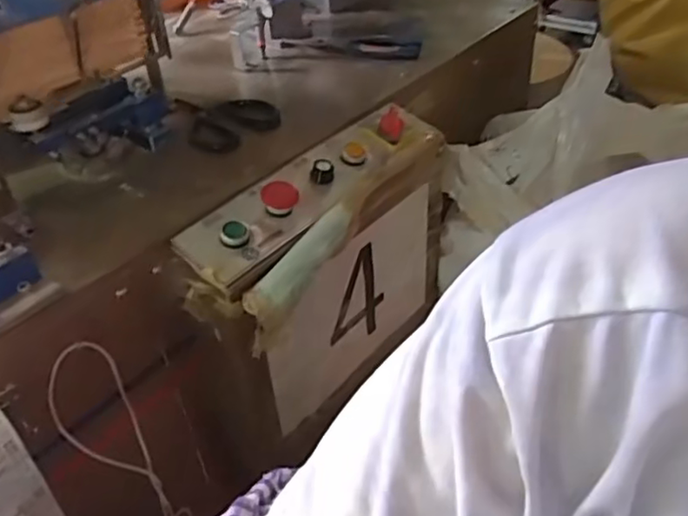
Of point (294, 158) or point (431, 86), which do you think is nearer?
point (294, 158)

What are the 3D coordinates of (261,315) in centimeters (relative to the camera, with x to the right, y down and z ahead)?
(-7.8, 5.5, 61.3)

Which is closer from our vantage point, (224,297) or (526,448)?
(526,448)

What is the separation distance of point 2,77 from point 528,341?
631 millimetres

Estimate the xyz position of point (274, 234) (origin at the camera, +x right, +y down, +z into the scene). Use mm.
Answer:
(-69, -23, 644)

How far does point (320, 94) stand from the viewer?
887 mm

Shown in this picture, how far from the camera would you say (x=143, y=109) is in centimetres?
71.6

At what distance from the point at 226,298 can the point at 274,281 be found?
0.047 meters

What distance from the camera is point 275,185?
65.9 centimetres

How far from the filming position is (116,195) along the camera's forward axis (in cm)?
68.0

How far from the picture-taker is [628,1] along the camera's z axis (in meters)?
1.431

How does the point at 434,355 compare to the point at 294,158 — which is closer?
the point at 434,355

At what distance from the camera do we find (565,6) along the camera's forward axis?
2457mm

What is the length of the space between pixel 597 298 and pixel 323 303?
0.782 metres

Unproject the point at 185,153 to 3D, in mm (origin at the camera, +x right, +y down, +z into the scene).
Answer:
(-177, -117, 726)

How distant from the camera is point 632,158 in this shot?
3.009 ft

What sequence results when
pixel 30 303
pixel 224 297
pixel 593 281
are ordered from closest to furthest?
pixel 593 281 → pixel 30 303 → pixel 224 297

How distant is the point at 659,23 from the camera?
1.387 metres

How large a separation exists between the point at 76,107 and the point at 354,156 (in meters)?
0.310

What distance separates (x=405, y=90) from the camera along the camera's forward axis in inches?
33.51

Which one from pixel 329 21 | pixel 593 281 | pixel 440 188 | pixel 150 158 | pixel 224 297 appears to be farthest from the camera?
pixel 329 21

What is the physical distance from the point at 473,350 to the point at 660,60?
56.41 inches

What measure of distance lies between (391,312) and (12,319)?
497 mm
